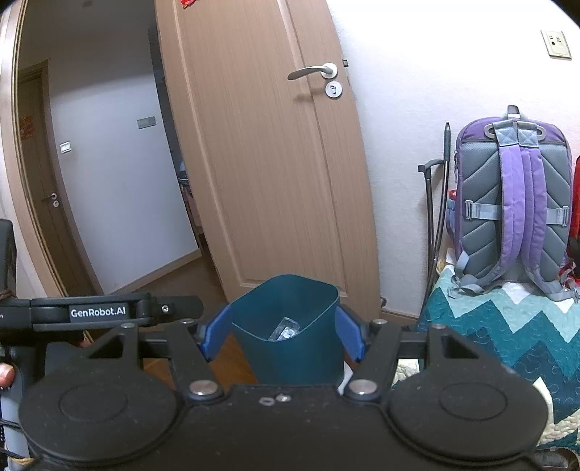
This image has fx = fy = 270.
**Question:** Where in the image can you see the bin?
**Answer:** (290, 325)

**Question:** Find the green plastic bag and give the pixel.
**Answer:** I can't find the green plastic bag in this picture.

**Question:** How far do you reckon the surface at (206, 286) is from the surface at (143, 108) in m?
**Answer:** Roughly 1.66 metres.

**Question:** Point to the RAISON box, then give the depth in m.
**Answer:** I can't answer that: there isn't a RAISON box in the photo.

